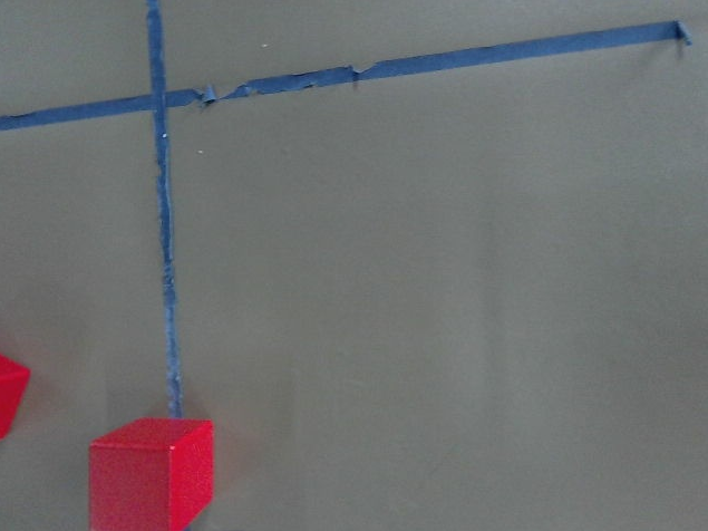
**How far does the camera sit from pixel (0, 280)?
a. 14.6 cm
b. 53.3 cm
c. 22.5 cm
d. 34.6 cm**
d.

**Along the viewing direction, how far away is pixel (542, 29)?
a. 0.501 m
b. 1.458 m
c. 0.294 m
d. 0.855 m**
c.

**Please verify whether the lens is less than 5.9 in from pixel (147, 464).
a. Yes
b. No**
b.

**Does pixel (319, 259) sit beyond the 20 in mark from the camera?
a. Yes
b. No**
b.

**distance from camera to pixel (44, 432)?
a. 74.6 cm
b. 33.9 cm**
b.

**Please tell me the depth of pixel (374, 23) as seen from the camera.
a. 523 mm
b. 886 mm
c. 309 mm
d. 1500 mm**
c.

